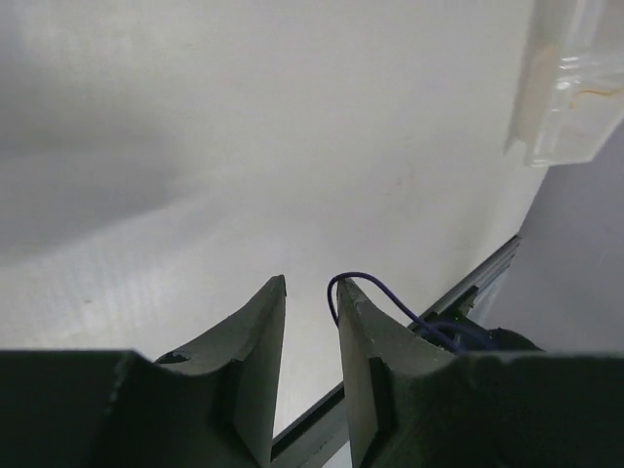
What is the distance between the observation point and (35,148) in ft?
0.37

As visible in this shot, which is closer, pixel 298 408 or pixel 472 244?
pixel 298 408

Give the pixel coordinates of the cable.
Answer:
(372, 279)

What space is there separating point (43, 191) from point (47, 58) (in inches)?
1.57

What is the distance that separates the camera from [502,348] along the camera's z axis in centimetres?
54.6

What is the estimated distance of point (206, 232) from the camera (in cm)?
17.7

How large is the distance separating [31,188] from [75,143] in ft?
0.06

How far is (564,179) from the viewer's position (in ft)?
2.26

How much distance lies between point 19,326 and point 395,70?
0.712ft

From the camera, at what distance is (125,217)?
14.4 centimetres

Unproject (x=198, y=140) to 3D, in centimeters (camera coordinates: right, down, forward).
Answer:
(-4.6, -3.9, 15.1)

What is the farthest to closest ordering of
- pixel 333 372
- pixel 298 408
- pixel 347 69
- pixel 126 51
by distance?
pixel 333 372 → pixel 298 408 → pixel 347 69 → pixel 126 51

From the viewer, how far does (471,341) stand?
0.57 m

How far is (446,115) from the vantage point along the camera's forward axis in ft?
0.96

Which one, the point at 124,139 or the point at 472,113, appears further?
the point at 472,113

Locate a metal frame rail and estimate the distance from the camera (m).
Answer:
[487,268], 0.683 m

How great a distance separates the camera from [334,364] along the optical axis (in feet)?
1.22

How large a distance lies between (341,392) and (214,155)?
13.55 inches

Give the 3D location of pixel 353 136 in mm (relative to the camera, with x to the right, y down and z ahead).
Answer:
(22, -60, 222)
